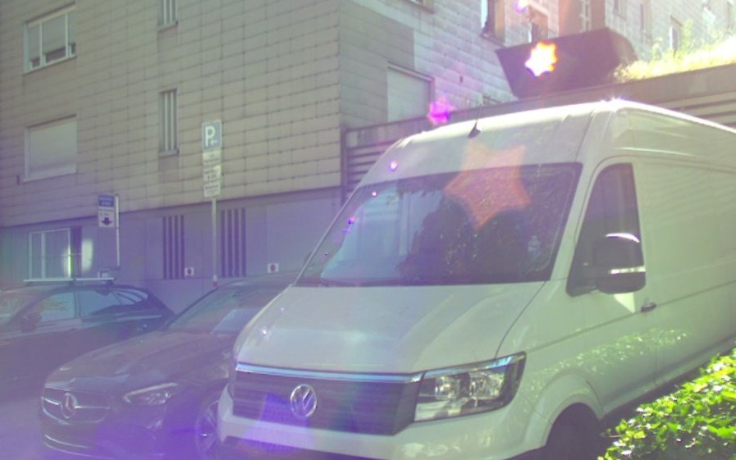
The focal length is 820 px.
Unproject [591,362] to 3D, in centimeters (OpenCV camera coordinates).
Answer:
(115, 67, 435)

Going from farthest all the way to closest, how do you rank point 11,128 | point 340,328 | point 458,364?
point 11,128 > point 340,328 > point 458,364

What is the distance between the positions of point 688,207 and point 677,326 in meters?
0.92

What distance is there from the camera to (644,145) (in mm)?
5393

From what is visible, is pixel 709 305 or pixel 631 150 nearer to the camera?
pixel 631 150

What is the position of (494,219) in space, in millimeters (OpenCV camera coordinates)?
(841, -65, 5622)

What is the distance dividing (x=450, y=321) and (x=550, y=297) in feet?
1.72

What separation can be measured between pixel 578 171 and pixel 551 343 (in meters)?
1.24

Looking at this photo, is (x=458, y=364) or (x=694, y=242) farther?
(x=694, y=242)

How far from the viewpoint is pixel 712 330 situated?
6.82 m

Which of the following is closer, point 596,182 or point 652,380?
point 596,182

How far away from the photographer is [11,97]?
71.1 feet

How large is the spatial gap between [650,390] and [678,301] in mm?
832

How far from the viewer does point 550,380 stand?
399cm

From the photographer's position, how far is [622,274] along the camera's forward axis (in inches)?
174

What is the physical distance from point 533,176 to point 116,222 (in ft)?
46.8

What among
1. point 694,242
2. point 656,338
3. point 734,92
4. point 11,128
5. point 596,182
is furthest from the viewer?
point 11,128

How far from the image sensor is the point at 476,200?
6.27 m

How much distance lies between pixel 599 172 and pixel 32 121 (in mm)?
19264

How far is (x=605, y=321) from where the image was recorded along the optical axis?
4553mm

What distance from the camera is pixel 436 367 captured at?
12.5 feet

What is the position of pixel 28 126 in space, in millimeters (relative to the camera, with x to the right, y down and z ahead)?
(-9000, -2655, 21104)

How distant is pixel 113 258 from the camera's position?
1893 cm
